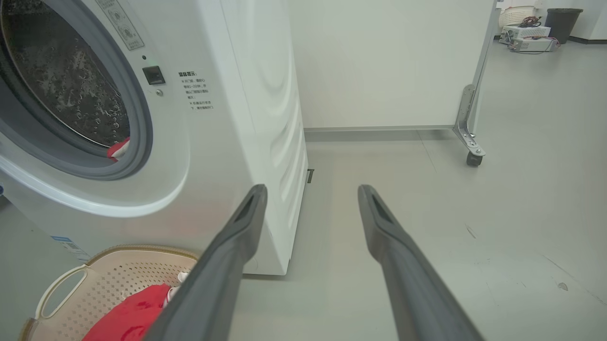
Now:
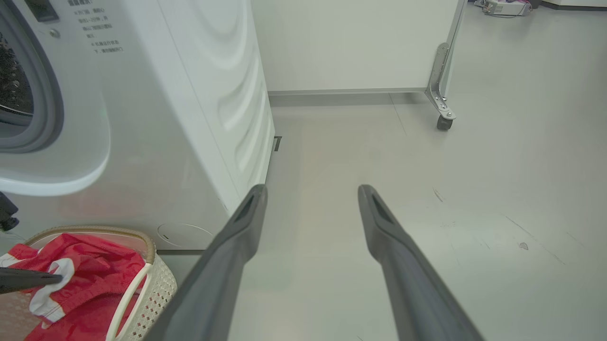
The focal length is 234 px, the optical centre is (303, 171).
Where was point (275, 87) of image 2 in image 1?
[311, 125]
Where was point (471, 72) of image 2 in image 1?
[499, 108]
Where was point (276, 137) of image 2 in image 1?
[309, 170]
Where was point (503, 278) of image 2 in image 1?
[541, 318]
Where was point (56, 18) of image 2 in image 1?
[163, 82]
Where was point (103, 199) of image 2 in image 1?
[168, 221]
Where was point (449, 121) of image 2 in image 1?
[479, 157]
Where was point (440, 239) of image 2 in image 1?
[474, 276]
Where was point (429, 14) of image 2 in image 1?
[453, 60]
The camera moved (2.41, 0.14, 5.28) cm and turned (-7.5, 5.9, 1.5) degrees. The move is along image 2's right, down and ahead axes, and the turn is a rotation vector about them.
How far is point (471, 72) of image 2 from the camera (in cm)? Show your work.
Same point in image 1: (499, 108)
Lens distortion: small
Corrected for the turn = (499, 108) rotated by (7.5, -5.9, -1.5) degrees = (467, 75)
Disparity in x = 467 − 471 = -4 px, too small to triangulate
Depth ≈ 111.5 cm
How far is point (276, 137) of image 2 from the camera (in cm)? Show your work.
Same point in image 1: (309, 170)
Lens distortion: small
Corrected for the turn = (309, 170) rotated by (7.5, -5.9, -1.5) degrees = (284, 139)
Disparity in x = 284 − 276 = 8 px, too small to triangulate
Depth ≈ 81.8 cm
